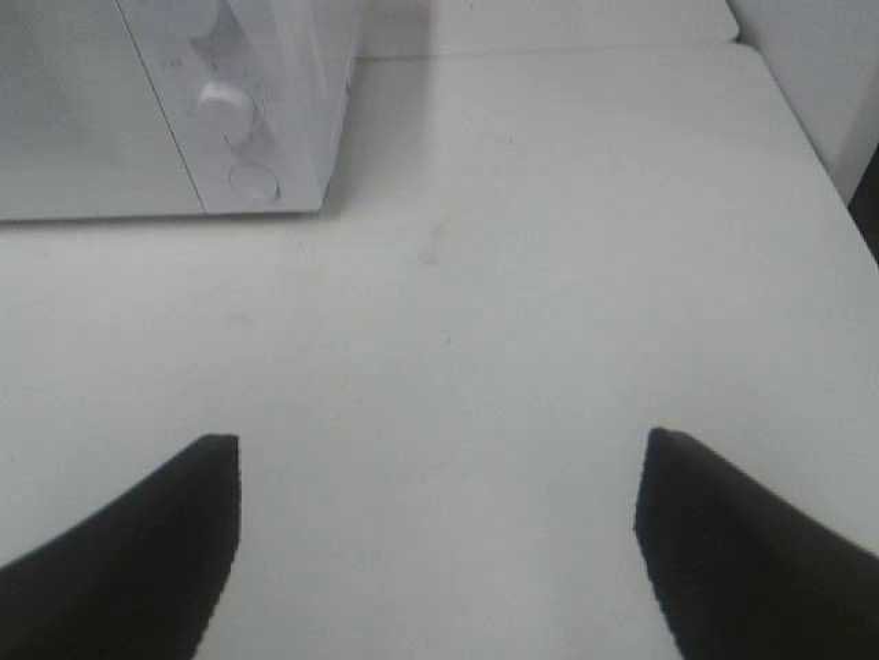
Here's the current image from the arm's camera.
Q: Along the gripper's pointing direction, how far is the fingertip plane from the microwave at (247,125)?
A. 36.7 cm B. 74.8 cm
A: A
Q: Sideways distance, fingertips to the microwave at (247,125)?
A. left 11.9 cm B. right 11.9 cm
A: A
